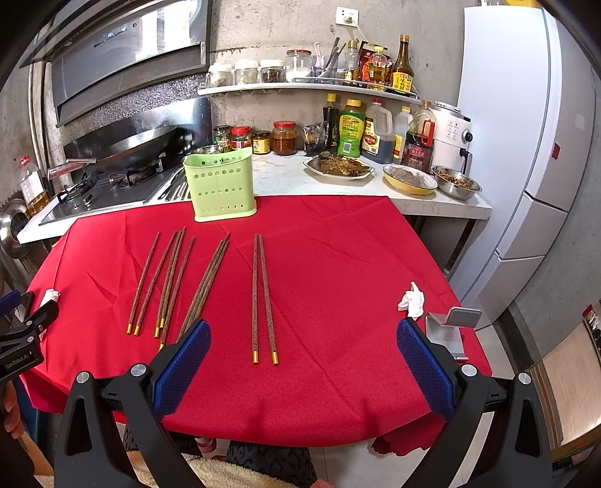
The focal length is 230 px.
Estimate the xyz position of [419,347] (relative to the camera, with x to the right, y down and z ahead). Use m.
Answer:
(0.049, 0.038, 0.083)

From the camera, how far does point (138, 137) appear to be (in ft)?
2.242

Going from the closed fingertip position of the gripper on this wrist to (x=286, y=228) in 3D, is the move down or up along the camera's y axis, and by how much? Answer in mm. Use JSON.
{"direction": "up", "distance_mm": 92}

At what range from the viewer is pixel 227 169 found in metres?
0.411

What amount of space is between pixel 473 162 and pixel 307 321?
0.944 m

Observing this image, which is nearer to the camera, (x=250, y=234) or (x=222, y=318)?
(x=222, y=318)

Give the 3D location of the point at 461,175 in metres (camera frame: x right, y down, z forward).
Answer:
(0.595, -0.303, 0.684)

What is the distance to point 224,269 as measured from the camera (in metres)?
0.370

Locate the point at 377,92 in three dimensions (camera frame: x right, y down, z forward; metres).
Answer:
(0.263, -0.581, 0.638)

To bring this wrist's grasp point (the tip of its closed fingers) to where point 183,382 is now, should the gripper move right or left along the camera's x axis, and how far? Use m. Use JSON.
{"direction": "left", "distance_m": 0.050}

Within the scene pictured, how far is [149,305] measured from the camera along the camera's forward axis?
0.988 ft

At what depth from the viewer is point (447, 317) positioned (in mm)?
242

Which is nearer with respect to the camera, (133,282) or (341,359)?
(341,359)

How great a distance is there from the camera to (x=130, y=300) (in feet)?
0.993

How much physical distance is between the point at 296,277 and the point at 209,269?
14.6 cm

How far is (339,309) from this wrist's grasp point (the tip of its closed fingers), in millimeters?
202

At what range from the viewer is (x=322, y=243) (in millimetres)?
431

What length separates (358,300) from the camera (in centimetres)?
33.5

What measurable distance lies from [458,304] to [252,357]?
0.334 m

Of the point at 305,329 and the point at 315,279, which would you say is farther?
the point at 315,279

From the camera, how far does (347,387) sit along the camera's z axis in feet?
0.772

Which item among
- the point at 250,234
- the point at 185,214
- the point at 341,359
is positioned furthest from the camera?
the point at 185,214

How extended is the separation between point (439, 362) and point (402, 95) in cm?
92.6

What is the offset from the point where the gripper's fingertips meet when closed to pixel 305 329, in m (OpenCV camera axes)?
(0.002, 0.060, 0.165)

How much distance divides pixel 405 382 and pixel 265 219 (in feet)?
1.309

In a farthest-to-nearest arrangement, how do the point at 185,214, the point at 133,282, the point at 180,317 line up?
the point at 185,214 > the point at 133,282 > the point at 180,317

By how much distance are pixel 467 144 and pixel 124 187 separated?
1.316m
